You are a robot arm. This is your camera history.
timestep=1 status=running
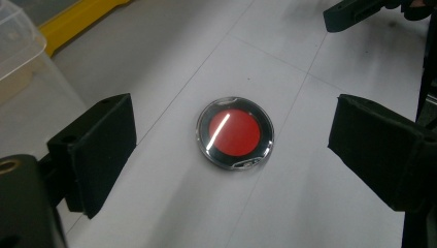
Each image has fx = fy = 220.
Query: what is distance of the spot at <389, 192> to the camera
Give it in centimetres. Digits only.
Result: 6.9
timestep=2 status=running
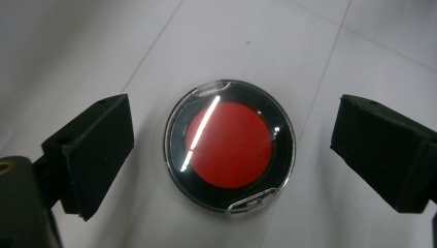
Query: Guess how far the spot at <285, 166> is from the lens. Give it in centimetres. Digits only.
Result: 10.5
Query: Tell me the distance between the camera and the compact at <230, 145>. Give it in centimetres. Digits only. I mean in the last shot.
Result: 10.5
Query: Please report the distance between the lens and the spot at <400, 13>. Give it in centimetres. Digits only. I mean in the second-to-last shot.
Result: 29.0
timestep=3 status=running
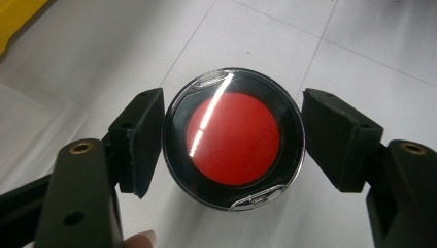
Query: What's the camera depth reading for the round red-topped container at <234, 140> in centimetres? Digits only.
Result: 8.9
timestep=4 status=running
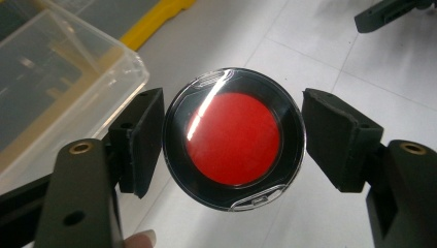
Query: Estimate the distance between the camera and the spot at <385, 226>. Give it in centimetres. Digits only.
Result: 6.2
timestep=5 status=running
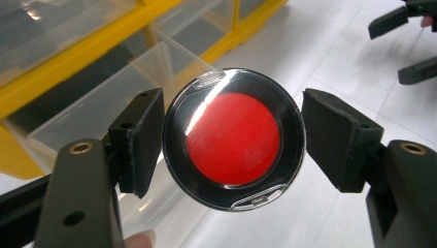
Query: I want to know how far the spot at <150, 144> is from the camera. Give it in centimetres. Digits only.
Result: 8.6
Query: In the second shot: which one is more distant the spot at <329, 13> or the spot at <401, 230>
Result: spot at <329, 13>
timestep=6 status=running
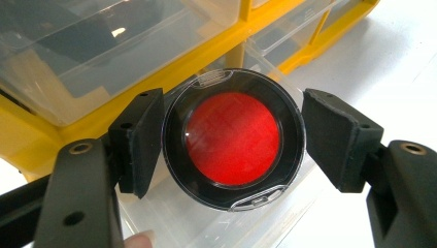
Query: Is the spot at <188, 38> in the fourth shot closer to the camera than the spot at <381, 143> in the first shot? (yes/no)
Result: No
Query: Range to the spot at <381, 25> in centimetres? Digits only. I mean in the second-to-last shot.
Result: 28.2
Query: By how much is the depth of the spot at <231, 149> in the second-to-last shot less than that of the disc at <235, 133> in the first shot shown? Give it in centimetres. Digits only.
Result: 8.9
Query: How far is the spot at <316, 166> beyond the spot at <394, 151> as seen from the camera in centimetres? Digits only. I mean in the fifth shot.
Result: 16.9
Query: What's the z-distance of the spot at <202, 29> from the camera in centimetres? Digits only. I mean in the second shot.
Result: 12.9
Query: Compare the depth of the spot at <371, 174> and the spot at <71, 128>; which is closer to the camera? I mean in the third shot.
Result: spot at <371, 174>
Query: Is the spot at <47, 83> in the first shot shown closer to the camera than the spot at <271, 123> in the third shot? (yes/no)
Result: No
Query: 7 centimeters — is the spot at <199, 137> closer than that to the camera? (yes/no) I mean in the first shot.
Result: No
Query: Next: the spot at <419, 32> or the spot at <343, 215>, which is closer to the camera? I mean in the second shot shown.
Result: spot at <343, 215>
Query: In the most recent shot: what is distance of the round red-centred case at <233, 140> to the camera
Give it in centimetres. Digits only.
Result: 8.9
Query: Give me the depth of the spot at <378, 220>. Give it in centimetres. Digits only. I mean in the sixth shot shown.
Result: 6.4
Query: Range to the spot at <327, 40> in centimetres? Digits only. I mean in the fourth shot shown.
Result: 26.1
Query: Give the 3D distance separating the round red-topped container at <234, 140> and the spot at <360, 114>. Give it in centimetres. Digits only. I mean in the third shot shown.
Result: 4.6
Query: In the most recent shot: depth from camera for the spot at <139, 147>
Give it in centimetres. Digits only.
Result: 7.4
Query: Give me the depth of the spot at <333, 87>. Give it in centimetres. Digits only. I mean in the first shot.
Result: 22.1
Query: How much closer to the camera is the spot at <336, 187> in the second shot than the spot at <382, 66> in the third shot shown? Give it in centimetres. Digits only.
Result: 6.2
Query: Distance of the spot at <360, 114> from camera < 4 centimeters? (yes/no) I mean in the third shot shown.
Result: No
